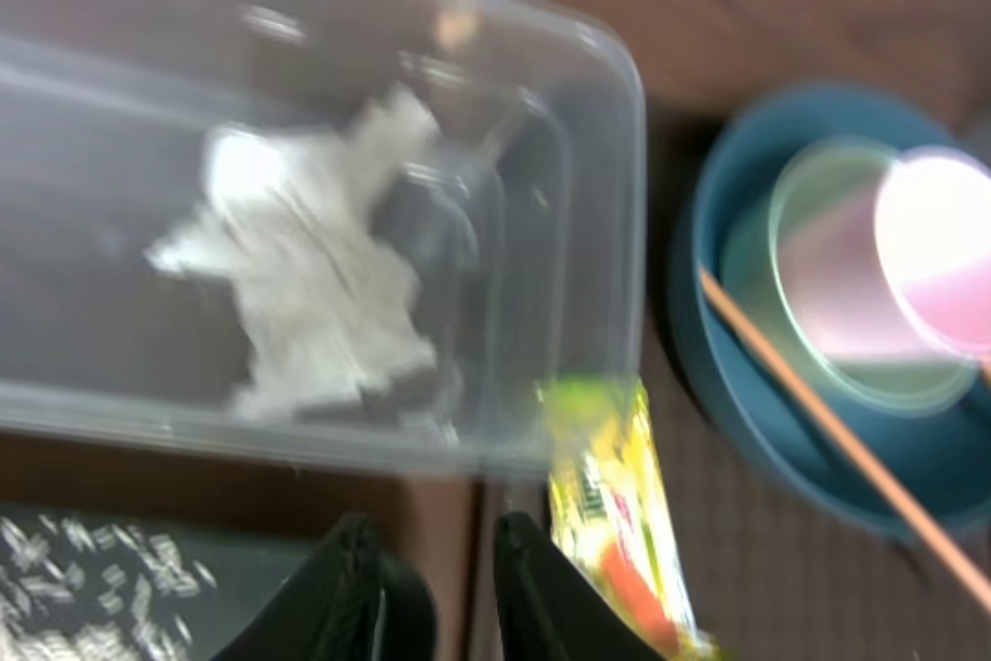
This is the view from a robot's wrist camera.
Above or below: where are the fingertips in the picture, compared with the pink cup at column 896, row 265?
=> below
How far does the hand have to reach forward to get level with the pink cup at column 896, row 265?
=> 13.3 cm
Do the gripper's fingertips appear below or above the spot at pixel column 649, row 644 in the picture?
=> above
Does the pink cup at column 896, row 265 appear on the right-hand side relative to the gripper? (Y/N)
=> Y
